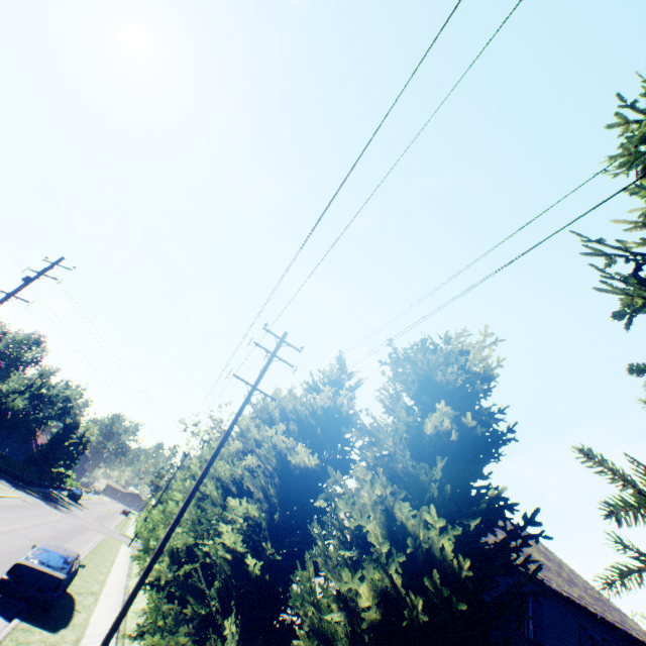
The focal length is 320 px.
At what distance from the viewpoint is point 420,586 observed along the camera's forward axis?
12.6ft

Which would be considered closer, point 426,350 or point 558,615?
point 426,350

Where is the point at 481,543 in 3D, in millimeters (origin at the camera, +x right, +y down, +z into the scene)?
(2459, 3411, 4996)

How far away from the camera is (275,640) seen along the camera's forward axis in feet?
24.2

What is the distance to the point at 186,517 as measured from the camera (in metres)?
16.6

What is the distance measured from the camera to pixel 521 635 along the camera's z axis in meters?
14.8

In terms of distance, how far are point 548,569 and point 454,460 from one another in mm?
21326

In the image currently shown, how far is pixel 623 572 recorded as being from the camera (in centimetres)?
174

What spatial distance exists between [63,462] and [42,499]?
19.0m

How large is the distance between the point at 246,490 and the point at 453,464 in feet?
33.9

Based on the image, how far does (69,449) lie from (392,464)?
65.8 m

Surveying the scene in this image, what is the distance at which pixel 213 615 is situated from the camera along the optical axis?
8.53 metres

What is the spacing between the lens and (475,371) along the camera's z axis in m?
6.11

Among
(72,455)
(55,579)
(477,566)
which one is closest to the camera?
(477,566)

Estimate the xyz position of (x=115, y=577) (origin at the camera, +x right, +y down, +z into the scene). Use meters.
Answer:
(-12.82, 15.76, 19.97)

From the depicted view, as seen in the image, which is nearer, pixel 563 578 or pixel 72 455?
pixel 563 578

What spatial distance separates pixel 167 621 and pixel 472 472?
7.83 meters

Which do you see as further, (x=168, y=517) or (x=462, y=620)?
(x=168, y=517)

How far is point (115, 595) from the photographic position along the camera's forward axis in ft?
55.0

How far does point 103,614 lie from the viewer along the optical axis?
1356 centimetres

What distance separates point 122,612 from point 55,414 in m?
53.3

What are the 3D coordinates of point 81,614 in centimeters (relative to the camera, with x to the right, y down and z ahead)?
(-934, 1126, 1248)

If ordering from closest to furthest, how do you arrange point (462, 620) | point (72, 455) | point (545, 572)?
1. point (462, 620)
2. point (545, 572)
3. point (72, 455)
